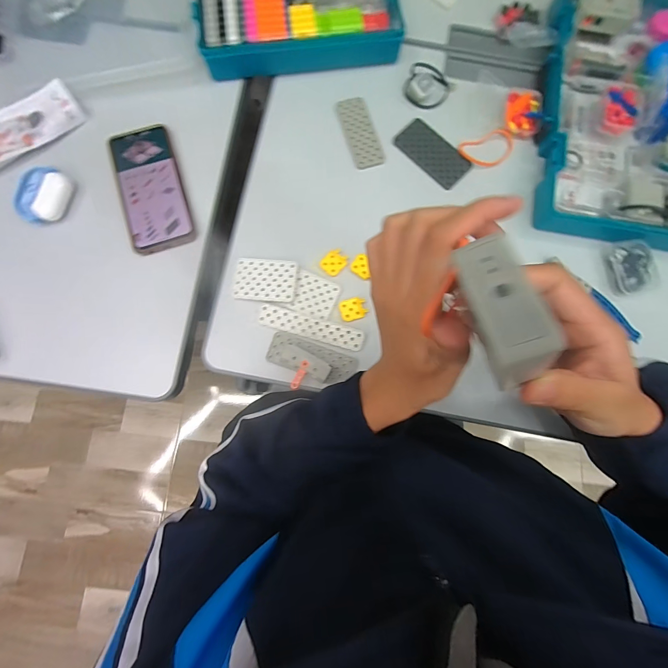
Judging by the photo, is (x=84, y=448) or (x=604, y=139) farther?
(x=84, y=448)

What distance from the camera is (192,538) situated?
26.1 centimetres

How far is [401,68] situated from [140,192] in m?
0.379

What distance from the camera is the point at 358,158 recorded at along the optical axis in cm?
41.2

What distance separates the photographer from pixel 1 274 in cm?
37.2

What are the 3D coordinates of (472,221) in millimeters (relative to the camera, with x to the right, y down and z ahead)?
(68, -55, 157)

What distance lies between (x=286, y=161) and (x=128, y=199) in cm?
19.8

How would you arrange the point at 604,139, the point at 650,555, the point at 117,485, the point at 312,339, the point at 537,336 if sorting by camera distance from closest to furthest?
1. the point at 537,336
2. the point at 650,555
3. the point at 312,339
4. the point at 604,139
5. the point at 117,485

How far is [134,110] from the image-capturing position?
0.409 meters

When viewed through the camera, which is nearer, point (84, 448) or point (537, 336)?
point (537, 336)

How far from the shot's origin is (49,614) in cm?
86.9

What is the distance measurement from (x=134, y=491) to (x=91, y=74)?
99.0 cm

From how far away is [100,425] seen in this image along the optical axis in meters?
0.938

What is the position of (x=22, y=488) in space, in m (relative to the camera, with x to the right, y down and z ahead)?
(-0.875, 0.434, 0.897)

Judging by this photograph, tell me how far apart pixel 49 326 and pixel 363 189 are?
44.1 centimetres

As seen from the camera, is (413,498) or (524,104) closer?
(413,498)

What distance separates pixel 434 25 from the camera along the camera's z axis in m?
0.446

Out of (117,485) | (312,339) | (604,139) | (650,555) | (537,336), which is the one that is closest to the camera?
(537,336)

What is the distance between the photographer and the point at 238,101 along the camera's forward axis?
42.1 centimetres

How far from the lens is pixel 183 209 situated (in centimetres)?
38.9

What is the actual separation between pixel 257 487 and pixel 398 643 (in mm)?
187

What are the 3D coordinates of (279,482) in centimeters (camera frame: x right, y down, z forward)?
(-4.8, 13.1, 28.0)

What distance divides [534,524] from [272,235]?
0.414 metres
